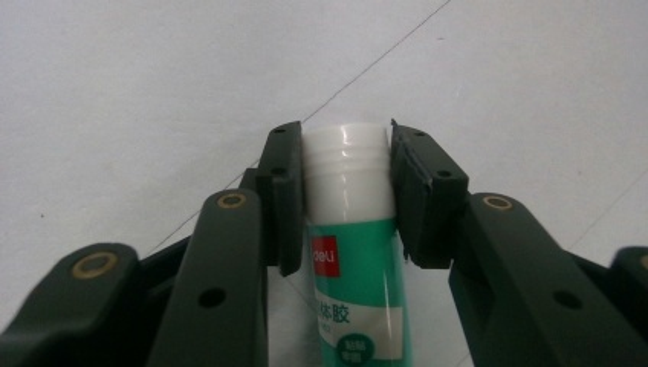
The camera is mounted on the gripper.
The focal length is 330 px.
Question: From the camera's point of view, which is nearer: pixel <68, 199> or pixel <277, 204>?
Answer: Pixel <277, 204>

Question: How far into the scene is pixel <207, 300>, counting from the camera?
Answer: 5.3 centimetres

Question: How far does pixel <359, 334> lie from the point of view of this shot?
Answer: 8.1 centimetres

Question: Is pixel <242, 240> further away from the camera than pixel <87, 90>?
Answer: No

